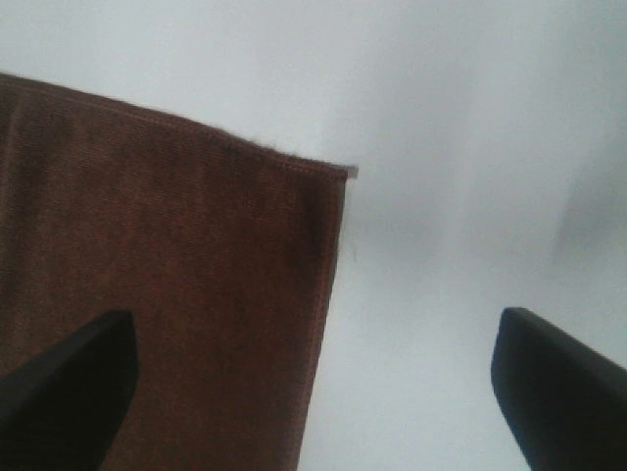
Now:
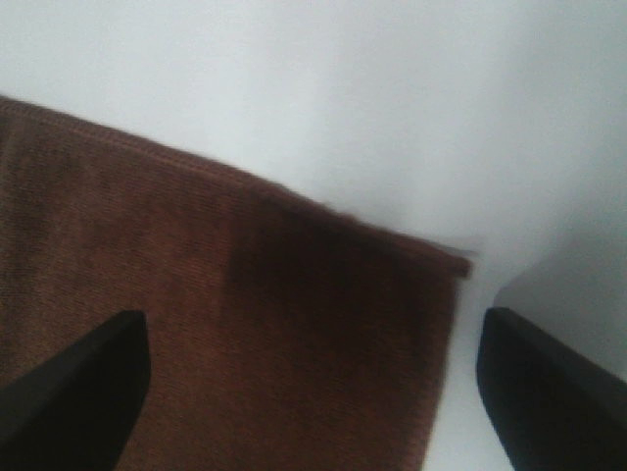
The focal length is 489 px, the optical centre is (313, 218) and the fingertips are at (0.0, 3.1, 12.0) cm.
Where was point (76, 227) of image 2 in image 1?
[69, 173]
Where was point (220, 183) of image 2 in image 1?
[177, 130]
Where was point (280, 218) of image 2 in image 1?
[221, 153]
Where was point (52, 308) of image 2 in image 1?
[49, 241]
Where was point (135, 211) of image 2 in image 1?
[114, 157]
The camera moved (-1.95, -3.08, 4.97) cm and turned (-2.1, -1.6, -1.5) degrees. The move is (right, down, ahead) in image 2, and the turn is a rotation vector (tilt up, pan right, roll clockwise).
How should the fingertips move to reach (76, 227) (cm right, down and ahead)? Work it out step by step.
Same point in image 1: (69, 173)
Lens distortion: small
Without the rotation = (69, 173) rotated by (2.1, 1.6, 1.5) degrees = (86, 149)
Shift in y = 149 - 227 = -78 px
Pixels from centre = 149 - 218 = -69 px
Depth = (focal length · move down - pixels from centre · move ahead) / shift = (489 · (-3.08) - (-69) · 4.97) / (-78) = (-1506.12 - (-342.93)) / (-78) = -1163.19 / (-78) = 14.9 cm
Right of the camera = (x - centre x) · depth / focal length = (76 - 313) · 14.9 / 489 = -7.2 cm
Down from the camera = (y - centre y) · depth / focal length = (227 - 218) · 14.9 / 489 = 0.3 cm
Offset = (right, down, depth) - fingertips = (-7.2, 0.3, 14.9) - (0.0, 3.1, 12.0) = (-7.2, -2.8, 2.9) cm
Would the fingertips close on that exact spot? no
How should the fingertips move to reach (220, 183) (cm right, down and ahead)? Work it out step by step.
Same point in image 1: (177, 130)
Lens distortion: small
Without the rotation = (177, 130) rotated by (2.1, 1.6, 1.5) degrees = (193, 109)
Shift in y = 109 - 183 = -74 px
Pixels from centre = 109 - 218 = -109 px
Depth = (focal length · move down - pixels from centre · move ahead) / shift = (489 · (-3.08) - (-109) · 4.97) / (-74) = (-1506.12 - (-541.73)) / (-74) = -964.39 / (-74) = 13.0 cm
Right of the camera = (x - centre x) · depth / focal length = (220 - 313) · 13.0 / 489 = -2.5 cm
Down from the camera = (y - centre y) · depth / focal length = (183 - 218) · 13.0 / 489 = -0.9 cm
Offset = (right, down, depth) - fingertips = (-2.5, -0.9, 13.0) - (0.0, 3.1, 12.0) = (-2.5, -4.0, 1.0) cm
Would the fingertips close on that exact spot? no
